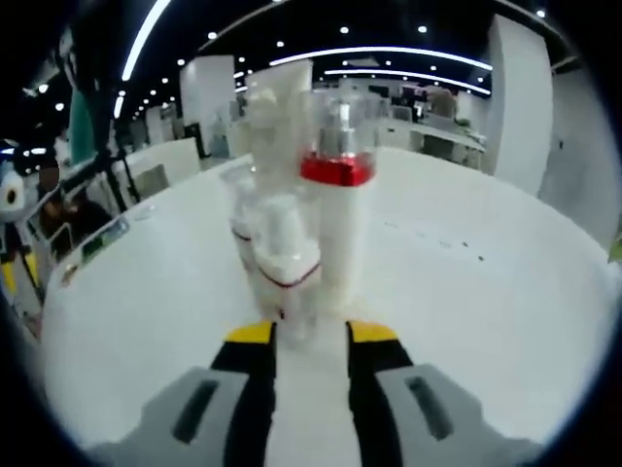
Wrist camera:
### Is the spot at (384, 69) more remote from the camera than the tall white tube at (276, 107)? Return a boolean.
True

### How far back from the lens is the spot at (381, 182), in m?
0.406 m

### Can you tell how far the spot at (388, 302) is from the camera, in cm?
17.1 cm

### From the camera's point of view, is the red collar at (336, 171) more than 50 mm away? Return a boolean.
True

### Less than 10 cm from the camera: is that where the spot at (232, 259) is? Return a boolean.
False

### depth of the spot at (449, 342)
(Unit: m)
0.125 m

